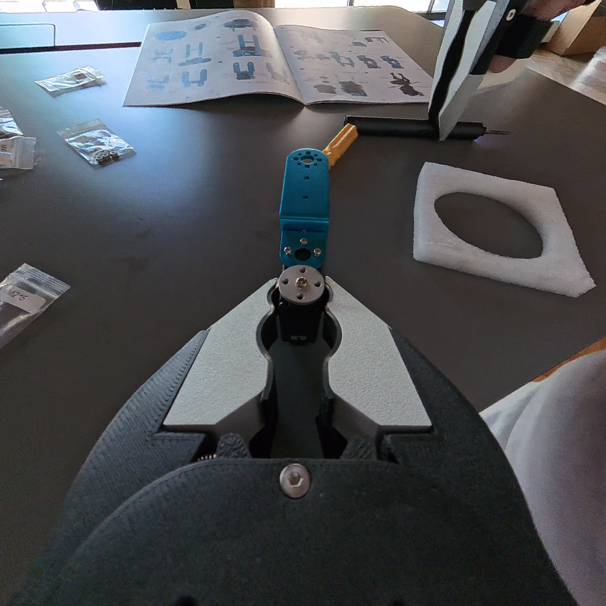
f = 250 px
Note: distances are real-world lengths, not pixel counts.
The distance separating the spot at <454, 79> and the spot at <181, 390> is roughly 33.4 cm.
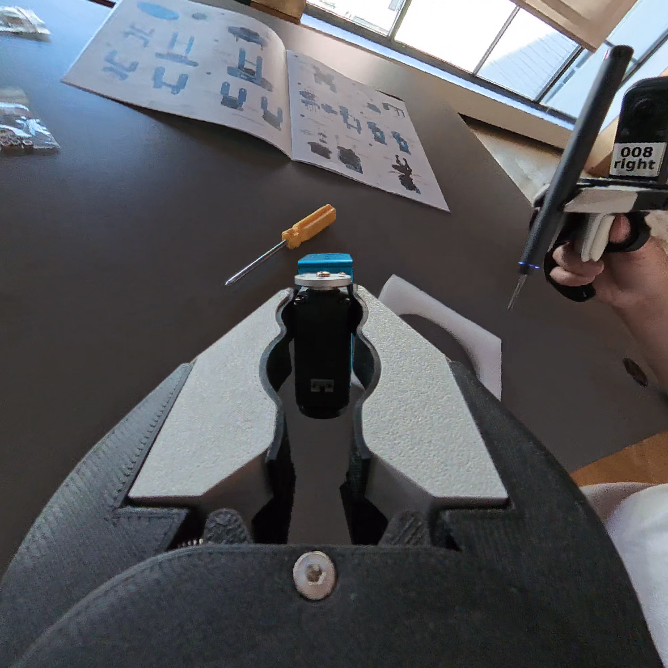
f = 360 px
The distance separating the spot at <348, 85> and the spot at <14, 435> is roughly 60.1 cm.
